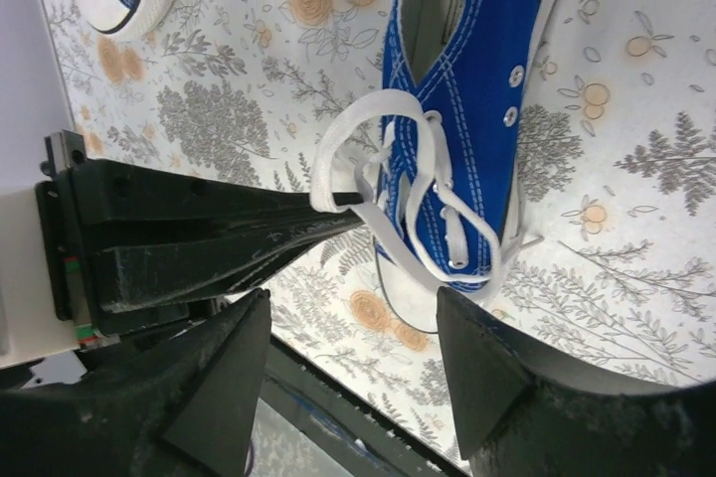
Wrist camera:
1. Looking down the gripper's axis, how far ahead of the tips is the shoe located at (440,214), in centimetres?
6.7 cm
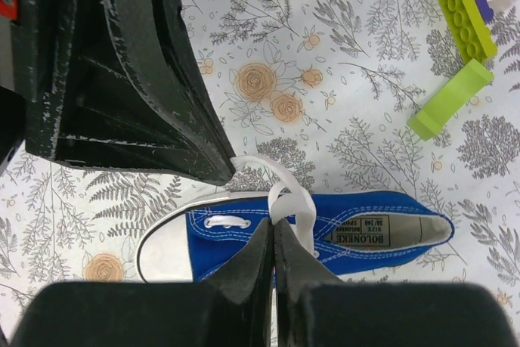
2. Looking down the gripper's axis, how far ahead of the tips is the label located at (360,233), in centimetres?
6.9 cm
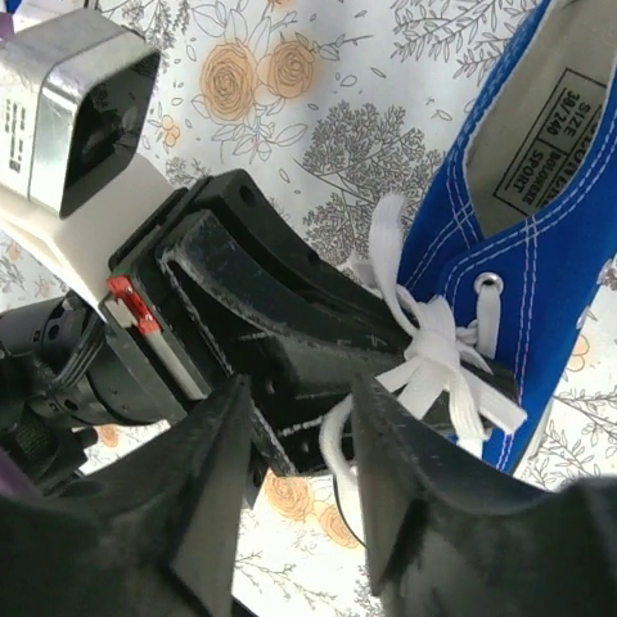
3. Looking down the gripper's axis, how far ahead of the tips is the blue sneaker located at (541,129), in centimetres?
9.8 cm
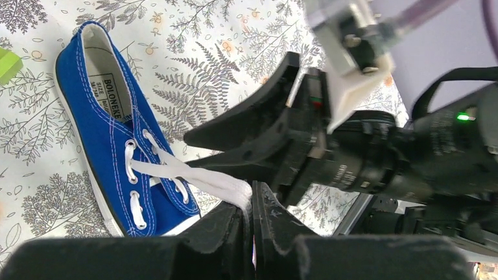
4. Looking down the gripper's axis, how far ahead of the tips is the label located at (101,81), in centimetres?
15.3 cm
